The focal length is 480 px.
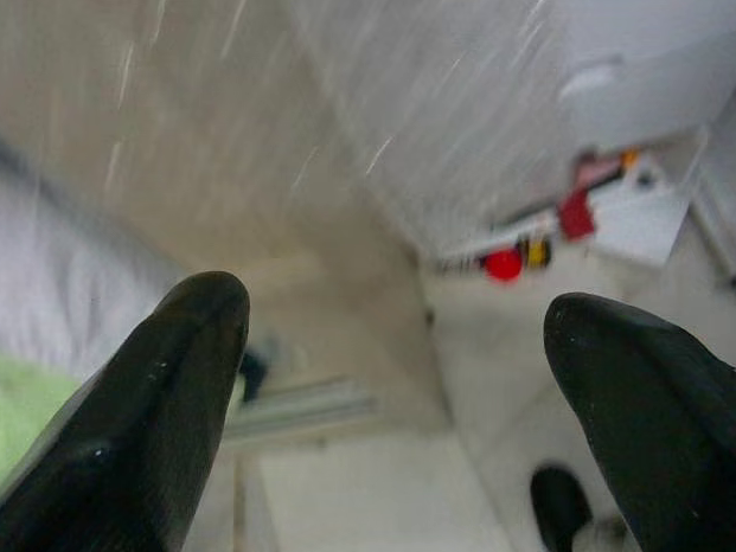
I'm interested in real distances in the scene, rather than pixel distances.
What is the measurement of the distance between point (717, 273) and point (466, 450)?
0.440m

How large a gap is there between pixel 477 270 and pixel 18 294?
0.620m

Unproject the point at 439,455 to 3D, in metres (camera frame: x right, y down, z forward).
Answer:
(0.103, 0.260, 0.697)

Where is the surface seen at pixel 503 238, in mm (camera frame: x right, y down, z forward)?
(207, -57, 739)

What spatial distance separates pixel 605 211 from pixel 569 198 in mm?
65

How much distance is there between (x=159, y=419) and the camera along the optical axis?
0.201 feet

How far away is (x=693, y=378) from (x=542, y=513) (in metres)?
0.665

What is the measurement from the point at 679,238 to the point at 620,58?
35.9 cm

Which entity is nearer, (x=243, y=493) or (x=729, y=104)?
(x=729, y=104)

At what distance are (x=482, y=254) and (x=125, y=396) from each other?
732mm

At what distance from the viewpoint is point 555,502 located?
62.5 centimetres

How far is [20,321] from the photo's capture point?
0.373 meters

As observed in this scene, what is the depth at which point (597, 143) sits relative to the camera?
59.3cm

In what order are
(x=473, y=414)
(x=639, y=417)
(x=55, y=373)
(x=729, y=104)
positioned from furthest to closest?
(x=473, y=414) → (x=729, y=104) → (x=55, y=373) → (x=639, y=417)

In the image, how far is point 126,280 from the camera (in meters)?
0.401

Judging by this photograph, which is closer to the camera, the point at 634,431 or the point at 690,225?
the point at 634,431

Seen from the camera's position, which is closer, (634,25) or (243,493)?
(634,25)

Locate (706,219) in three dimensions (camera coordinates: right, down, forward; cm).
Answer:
(48.2, -8.0, 67.9)

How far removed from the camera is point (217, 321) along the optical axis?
83 mm

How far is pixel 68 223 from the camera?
365 mm

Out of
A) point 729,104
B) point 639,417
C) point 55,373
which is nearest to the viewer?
point 639,417

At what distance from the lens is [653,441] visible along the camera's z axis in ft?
0.224

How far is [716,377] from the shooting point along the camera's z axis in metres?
0.064
